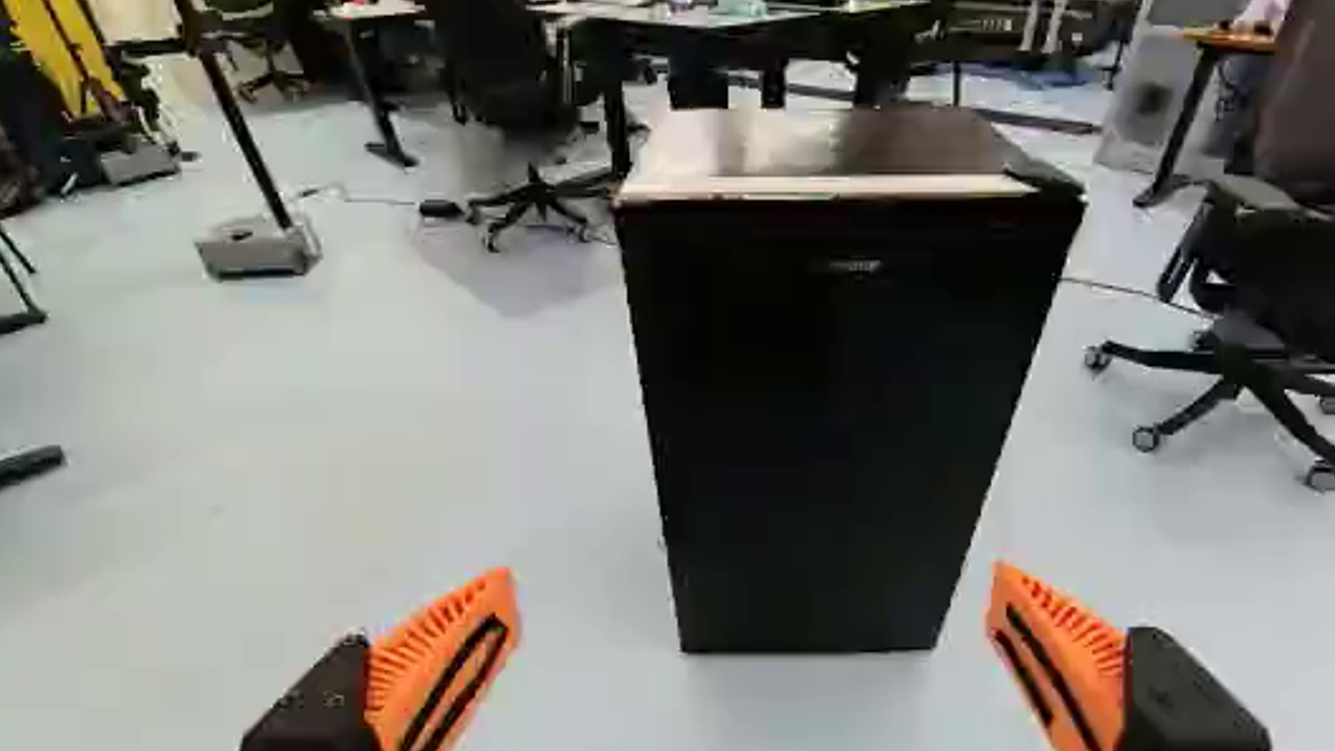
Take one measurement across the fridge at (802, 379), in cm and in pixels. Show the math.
Actual size ≈ 46.3 cm
Edges: (638, 385), (1027, 373)
Size in pixels = √((1027 − 638)² + (385 − 373)²) = 389 px
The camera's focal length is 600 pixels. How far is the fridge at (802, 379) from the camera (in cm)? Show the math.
Depth = focal length × actual size / size in pixels = 600 × 46.3 / 389 = 71.4 cm
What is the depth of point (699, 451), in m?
0.792
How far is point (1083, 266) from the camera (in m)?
2.406
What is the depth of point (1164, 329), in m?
2.013
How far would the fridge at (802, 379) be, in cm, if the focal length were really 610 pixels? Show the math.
Depth = focal length × actual size / size in pixels = 610 × 46.3 / 389 = 72.6 cm
